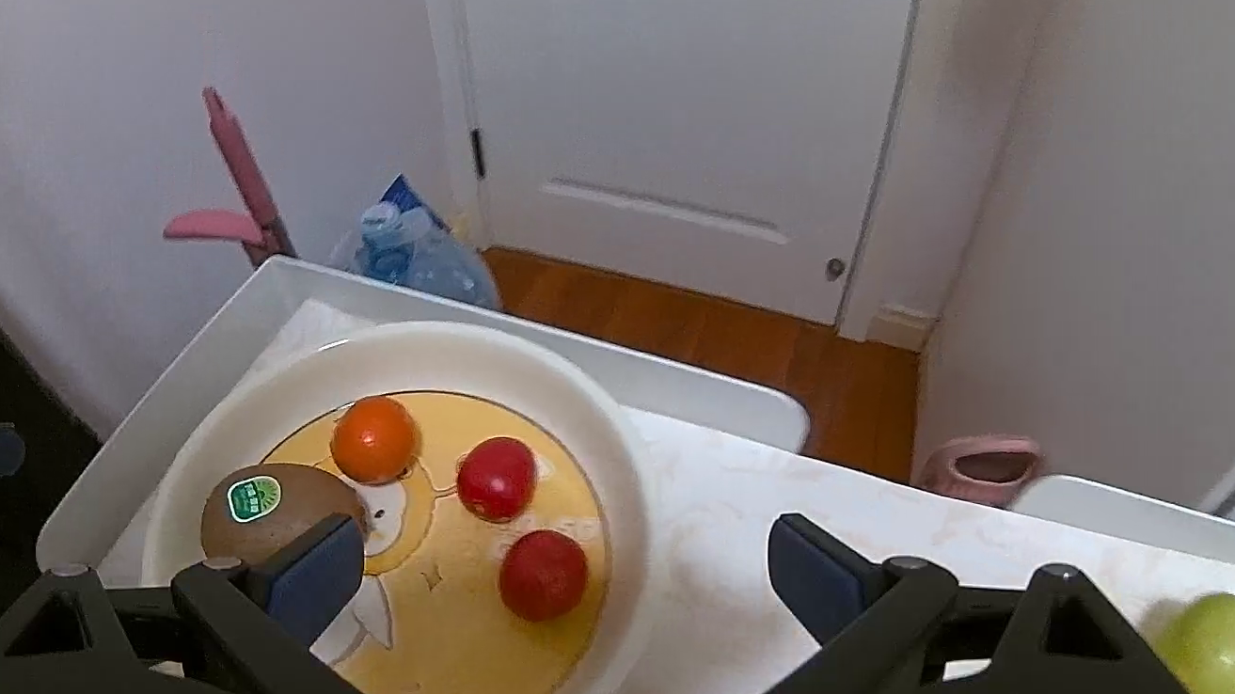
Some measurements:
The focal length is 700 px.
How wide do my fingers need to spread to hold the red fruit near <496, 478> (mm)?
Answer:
I'd put it at 31 millimetres.
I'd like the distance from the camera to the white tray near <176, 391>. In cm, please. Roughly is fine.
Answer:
29 centimetres, roughly.
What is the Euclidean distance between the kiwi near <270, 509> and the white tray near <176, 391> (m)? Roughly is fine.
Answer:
approx 0.10 metres
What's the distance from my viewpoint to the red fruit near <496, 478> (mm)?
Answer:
Estimated at 261 millimetres.
